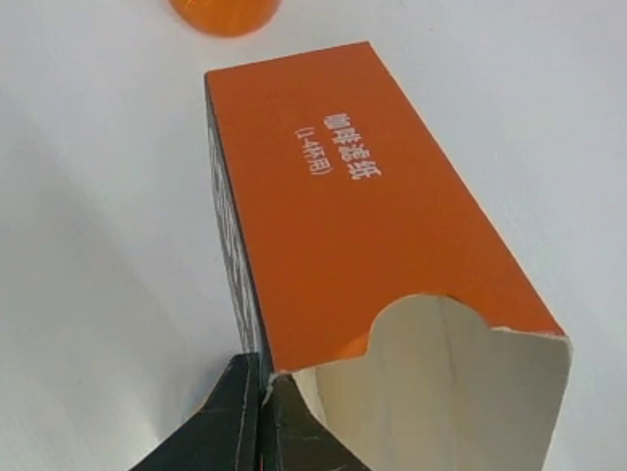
How much more depth does the spot at (419, 95) have than the spot at (252, 154)? 35.3 centimeters
camera to the spot at (315, 231) distance pls 13.7 centimeters
Is it the spot at (511, 145) or the spot at (49, 362) that's closer to the camera? the spot at (49, 362)
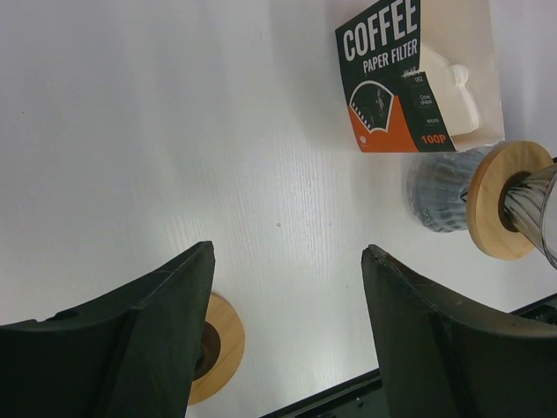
How much more depth does the spot at (531, 42) have than the spot at (13, 57)? 19.5 centimeters
camera to the spot at (160, 223) distance pls 31.8 centimeters
Is it the spot at (523, 221) or the spot at (105, 306) that's closer to the camera? the spot at (105, 306)
